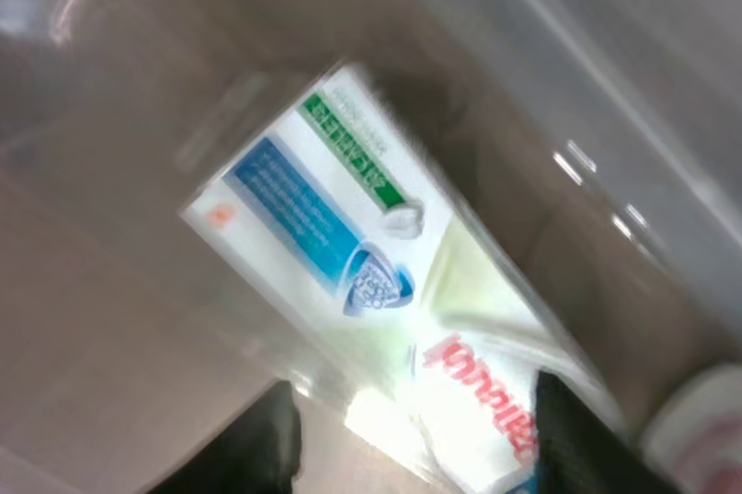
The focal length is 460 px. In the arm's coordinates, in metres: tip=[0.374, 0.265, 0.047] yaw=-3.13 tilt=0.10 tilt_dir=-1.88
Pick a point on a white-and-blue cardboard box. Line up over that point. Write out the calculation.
White-and-blue cardboard box: at (357, 251)
Going straight down, the gripper lands at: (392, 342)
Gap right in the picture ~ -0.009 m
Gap up in the picture ~ 0.024 m
Picture right, in the arm's axes = (cos(yaw), sin(yaw)) = (cos(-3.13), sin(-3.13)) = (-1.000, -0.012)
Picture up, in the arm's axes = (-sin(yaw), cos(yaw)) = (0.012, -1.000)
Move = gap right * picture right + gap up * picture up = -0.009 * (-1.000, -0.012) + 0.024 * (0.012, -1.000) = (0.009, -0.024) m
Target = tip + move = (0.374, 0.265) + (0.009, -0.024) = (0.383, 0.241) m
Length of the move = sqrt(0.009**2 + (-0.024)**2) = 0.026 m
Lined up to begin with (within 0.02 m)? 0.026 >= 0.02, so no
